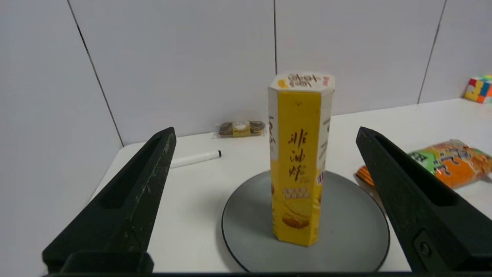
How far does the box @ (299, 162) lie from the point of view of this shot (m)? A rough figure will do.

Somewhere near 0.25 m.

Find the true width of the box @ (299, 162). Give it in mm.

Close to 57 mm.

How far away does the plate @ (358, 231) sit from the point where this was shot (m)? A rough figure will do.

0.33 m or so.

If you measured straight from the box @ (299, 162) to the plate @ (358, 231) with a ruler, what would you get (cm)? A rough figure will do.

I get 16 cm.

